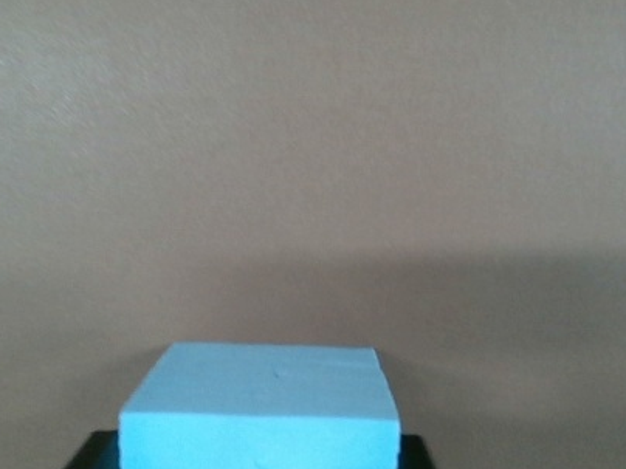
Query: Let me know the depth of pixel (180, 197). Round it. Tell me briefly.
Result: Pixel (180, 197) appears at a camera distance of 18 cm.
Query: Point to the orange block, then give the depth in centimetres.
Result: I can't answer that: there isn't an orange block in the photo.
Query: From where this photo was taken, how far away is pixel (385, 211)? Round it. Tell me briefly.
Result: In this image, the depth of pixel (385, 211) is roughly 18 cm.
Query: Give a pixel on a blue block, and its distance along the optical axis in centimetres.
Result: (261, 465), 13 cm
